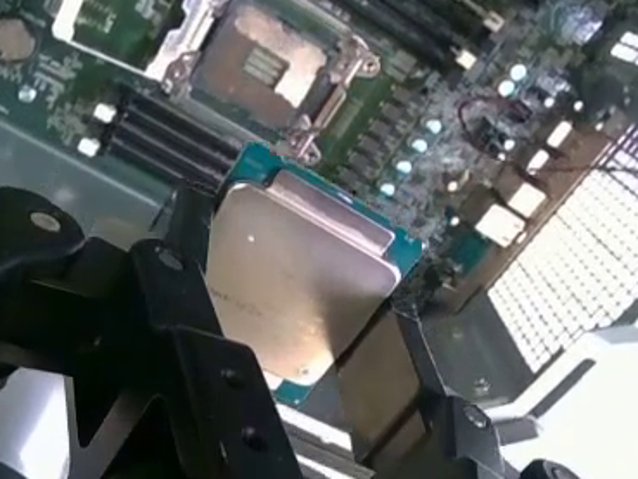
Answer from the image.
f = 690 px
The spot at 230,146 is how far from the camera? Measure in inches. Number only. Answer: 14.6
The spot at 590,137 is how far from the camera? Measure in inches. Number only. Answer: 14.4
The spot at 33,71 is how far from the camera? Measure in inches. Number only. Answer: 13.6
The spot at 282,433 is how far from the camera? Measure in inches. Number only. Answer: 3.2
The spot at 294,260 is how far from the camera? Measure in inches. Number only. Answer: 5.3
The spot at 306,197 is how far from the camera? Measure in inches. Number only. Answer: 5.4
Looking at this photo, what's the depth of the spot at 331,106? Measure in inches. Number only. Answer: 14.5
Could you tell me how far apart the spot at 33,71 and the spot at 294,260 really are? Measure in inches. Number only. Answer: 10.6
